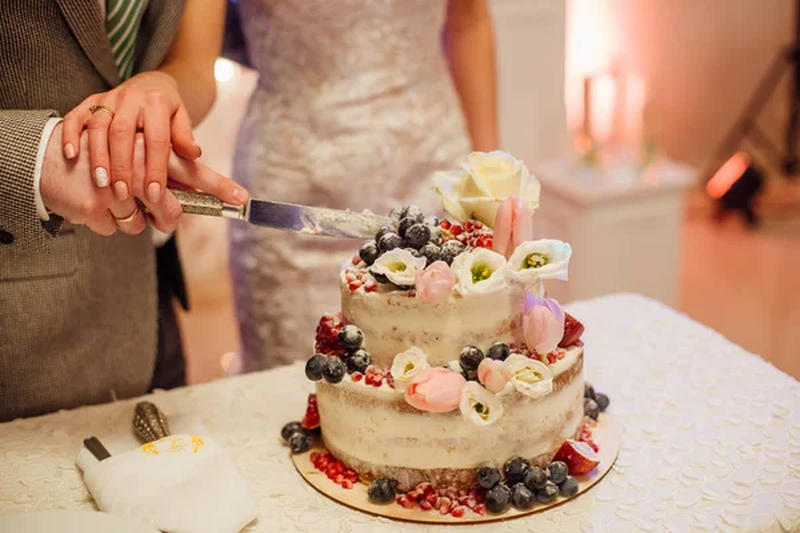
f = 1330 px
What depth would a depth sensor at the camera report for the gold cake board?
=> about 114.2 cm
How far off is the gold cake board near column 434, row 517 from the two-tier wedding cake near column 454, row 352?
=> about 14.3 cm
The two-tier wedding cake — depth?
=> about 115.1 cm
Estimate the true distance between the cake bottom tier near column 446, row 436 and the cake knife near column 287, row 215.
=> about 25.3 cm
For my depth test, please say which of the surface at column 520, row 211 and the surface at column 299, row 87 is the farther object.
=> the surface at column 299, row 87
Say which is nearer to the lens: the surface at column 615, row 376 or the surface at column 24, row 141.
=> the surface at column 24, row 141
